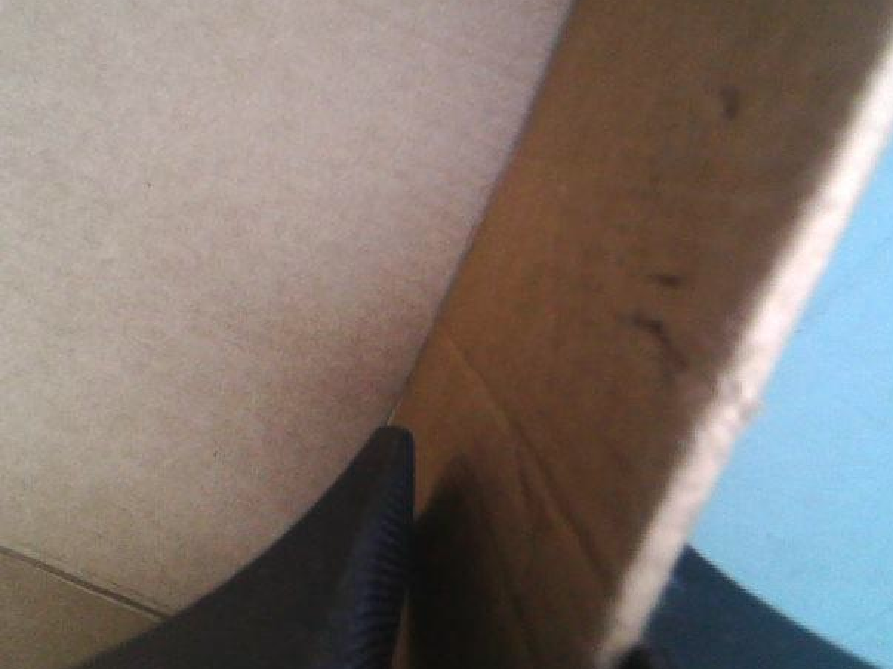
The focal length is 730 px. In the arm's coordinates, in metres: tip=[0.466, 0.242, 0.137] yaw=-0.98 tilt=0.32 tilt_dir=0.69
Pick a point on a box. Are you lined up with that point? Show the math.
Box: at (533, 502)
Going straight down, the gripper lands at: (480, 480)
Error right in the picture ≈ 0.006 m
Error up in the picture ≈ 0.009 m (as if seen from straight overhead; perspective puts the point's pixel below the landing spot)
Picture right, in the arm's axes = (cos(yaw), sin(yaw)) = (cos(-0.98), sin(-0.98)) = (0.557, -0.830)
Picture up, in the arm's axes = (-sin(yaw), cos(yaw)) = (0.830, 0.557)
Move = error right × picture right + error up × picture up = 0.006 × (0.557, -0.830) + 0.009 × (0.830, 0.557) = (0.011, 0.000) m
Goal = tip + move = (0.466, 0.242) + (0.011, 0.000) = (0.477, 0.242) m
Distance to move = √(0.011² + 0.000²) = 0.011 m
Lined up (within 0.02 m)? 0.011 < 0.02, so yes
